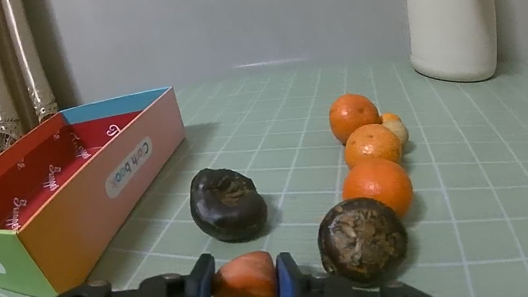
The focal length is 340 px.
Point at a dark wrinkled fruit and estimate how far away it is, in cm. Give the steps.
Pixel: (227, 206)
Opposite edges: (189, 204), (266, 206)
Size in the image = √((266 − 189)² + (206 − 204)²) = 77 px
Real size ≈ 4.7 cm
Distance = focal length × real size / size in the image = 340 × 4.7 / 77 = 20.8 cm
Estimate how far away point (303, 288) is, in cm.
10.0
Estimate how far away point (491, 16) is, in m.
0.313
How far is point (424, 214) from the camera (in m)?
0.189
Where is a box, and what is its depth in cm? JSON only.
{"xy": [33, 221], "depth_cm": 15.9}
